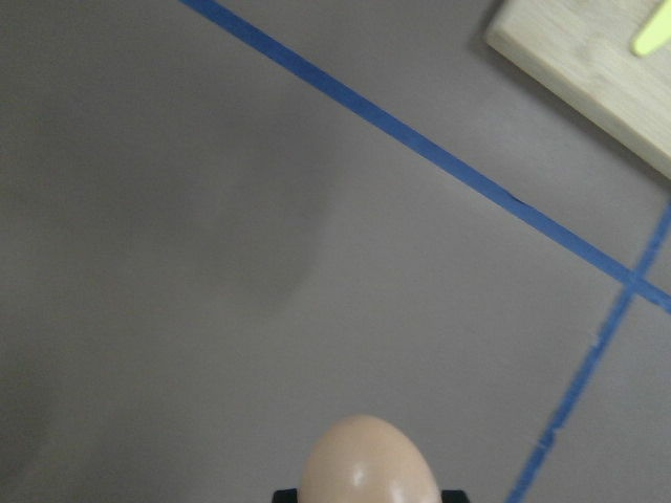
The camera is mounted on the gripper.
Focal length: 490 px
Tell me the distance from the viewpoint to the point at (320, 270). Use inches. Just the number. 10.7
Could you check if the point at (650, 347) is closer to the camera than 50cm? yep
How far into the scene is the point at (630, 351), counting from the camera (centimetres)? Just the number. 30.9
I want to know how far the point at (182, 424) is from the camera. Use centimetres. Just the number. 26.3
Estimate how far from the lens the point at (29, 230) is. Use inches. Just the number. 9.7
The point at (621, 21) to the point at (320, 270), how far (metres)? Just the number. 0.225
